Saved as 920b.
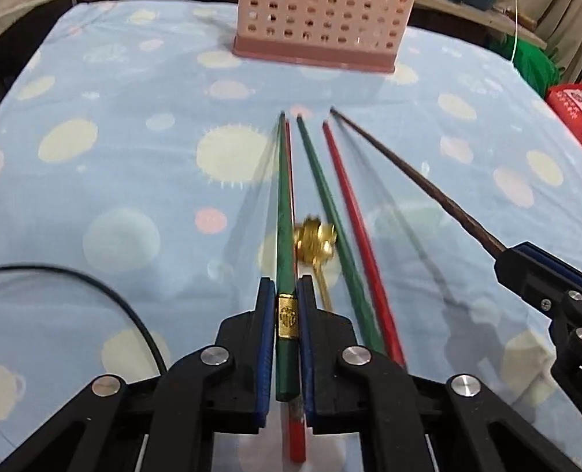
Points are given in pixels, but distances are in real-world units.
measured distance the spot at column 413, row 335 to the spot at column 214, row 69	0.289 meters.
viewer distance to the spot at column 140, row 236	0.196 meters.
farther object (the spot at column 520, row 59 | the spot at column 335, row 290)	The spot at column 520, row 59.
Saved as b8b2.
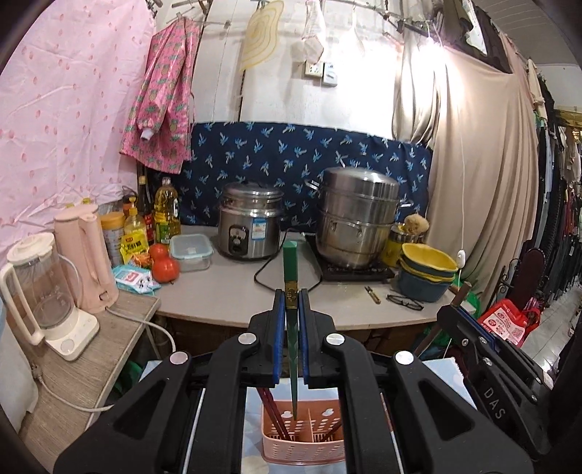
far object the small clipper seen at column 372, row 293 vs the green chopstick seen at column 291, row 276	The small clipper.
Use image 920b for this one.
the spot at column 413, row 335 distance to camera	0.184 meters.
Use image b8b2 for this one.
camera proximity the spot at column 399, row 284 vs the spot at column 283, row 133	The spot at column 399, row 284.
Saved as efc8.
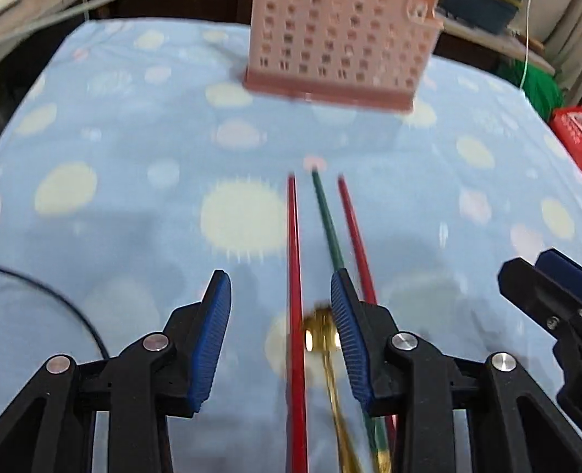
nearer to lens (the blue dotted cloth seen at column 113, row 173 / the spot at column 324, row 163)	The blue dotted cloth seen at column 113, row 173.
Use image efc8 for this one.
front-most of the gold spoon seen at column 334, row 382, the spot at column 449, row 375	The spot at column 449, row 375.
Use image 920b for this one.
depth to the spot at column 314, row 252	0.203 meters.
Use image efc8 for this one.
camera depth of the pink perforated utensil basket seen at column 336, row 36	0.260 meters.
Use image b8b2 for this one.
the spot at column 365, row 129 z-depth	1.026 meters.
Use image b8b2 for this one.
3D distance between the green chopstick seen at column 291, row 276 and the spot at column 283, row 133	0.920 meters.
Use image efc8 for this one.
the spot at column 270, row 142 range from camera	0.270 meters.
